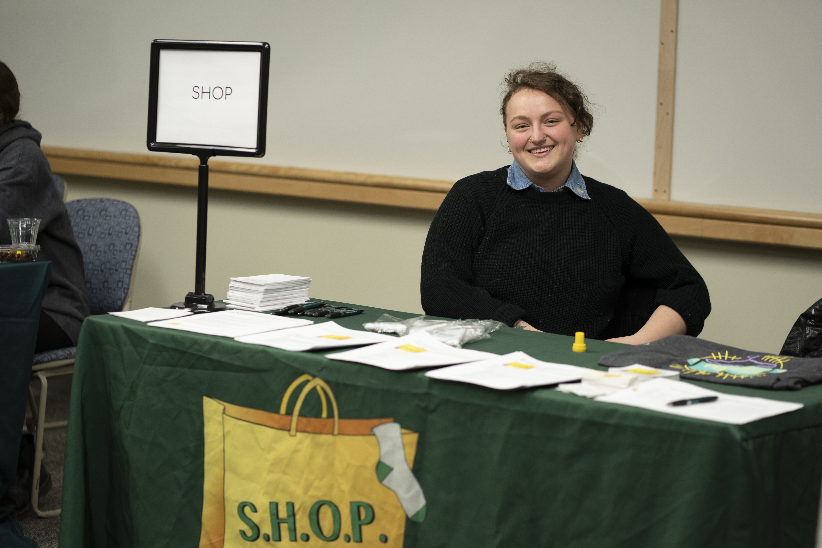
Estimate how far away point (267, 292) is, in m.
4.343
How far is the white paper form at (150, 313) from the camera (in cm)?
420.0
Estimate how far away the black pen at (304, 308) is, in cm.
434.3
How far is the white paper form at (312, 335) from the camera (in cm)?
401.1
